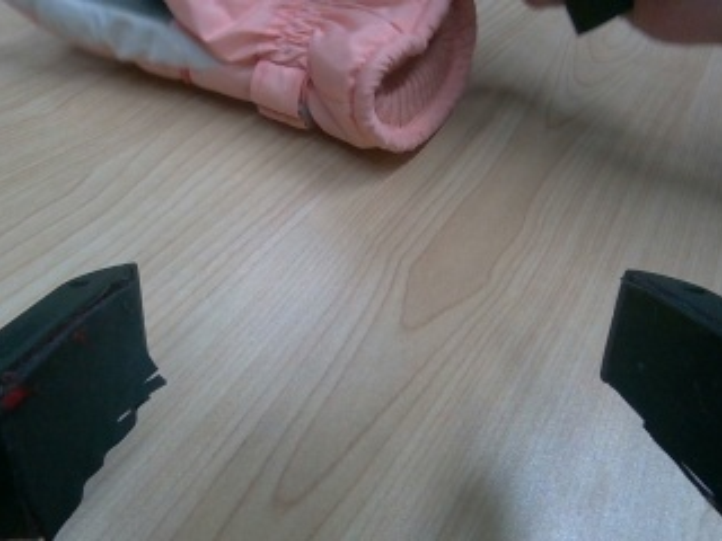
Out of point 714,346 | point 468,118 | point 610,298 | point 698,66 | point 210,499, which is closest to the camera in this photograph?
point 714,346

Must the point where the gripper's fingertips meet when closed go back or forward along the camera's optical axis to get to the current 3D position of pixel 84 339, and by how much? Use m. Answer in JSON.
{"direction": "back", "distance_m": 0.045}

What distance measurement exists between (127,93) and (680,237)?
228mm

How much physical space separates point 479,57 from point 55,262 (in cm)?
21.7

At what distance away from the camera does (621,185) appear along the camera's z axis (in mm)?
191

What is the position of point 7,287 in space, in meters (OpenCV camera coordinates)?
(-0.107, 0.005, 0.140)

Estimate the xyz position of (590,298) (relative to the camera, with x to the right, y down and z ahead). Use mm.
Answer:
(70, 9, 154)

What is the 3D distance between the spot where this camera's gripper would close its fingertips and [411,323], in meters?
0.033

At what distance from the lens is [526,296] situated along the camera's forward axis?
0.502 ft

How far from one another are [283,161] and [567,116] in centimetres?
12.8

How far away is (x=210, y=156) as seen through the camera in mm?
187

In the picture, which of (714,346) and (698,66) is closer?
(714,346)

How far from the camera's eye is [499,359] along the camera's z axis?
0.451 feet

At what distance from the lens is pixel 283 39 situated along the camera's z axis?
0.586ft

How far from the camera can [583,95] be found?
23.4 centimetres

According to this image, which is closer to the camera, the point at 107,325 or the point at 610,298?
the point at 107,325

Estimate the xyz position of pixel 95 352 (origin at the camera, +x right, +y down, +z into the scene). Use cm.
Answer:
(-4.0, 1.3, 7.2)

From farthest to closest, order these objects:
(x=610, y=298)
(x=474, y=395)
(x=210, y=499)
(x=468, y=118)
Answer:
1. (x=468, y=118)
2. (x=610, y=298)
3. (x=474, y=395)
4. (x=210, y=499)

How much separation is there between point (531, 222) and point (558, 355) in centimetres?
5.4

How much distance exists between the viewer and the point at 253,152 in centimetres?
19.1

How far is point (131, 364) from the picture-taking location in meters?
0.082

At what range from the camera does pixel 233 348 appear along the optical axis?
5.25 inches

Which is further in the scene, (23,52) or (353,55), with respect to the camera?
(23,52)

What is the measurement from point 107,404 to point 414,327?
8.7cm

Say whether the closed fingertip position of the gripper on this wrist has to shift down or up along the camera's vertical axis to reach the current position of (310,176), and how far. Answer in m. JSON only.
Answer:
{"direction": "up", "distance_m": 0.043}

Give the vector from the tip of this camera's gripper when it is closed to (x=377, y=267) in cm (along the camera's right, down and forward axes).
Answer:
(0.3, -0.9, 4.2)

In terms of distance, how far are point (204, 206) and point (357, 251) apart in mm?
57
